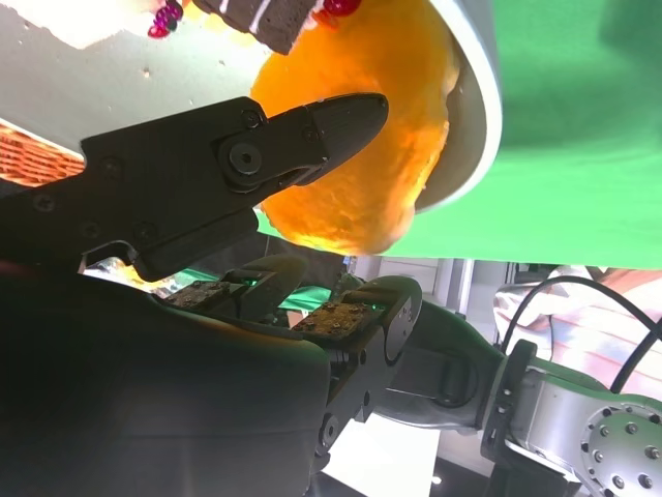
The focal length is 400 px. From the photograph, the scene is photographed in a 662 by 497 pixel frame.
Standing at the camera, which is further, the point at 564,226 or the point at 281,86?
the point at 564,226

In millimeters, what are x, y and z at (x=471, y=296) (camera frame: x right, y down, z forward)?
(689, 251, 2051)

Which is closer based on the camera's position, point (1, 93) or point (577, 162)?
point (1, 93)

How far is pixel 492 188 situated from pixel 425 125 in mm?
255

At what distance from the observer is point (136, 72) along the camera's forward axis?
191 millimetres

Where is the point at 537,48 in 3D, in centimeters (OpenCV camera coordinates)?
(9.7, -9.6, 19.1)

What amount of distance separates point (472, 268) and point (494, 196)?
1595 mm

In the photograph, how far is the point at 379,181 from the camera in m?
0.135

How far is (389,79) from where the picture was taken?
130 millimetres

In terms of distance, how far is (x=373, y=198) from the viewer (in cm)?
13.7

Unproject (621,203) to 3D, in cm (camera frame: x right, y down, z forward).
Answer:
(24.4, -3.8, 34.0)

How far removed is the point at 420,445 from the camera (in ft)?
6.848

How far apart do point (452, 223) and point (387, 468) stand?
6.941ft

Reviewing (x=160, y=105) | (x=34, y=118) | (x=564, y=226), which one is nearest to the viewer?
(x=34, y=118)

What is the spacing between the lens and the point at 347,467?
7.770 feet

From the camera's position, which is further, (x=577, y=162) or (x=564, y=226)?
(x=564, y=226)

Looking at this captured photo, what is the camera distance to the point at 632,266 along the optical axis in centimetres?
49.6

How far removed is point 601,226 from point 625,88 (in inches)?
8.90

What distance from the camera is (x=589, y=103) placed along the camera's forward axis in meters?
0.224

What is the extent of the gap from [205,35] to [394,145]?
12.0 cm

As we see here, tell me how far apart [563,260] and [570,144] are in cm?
30.2

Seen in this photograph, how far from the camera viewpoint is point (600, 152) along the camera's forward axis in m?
0.270

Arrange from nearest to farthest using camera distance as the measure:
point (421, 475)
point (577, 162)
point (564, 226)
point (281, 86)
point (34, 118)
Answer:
1. point (281, 86)
2. point (34, 118)
3. point (577, 162)
4. point (564, 226)
5. point (421, 475)
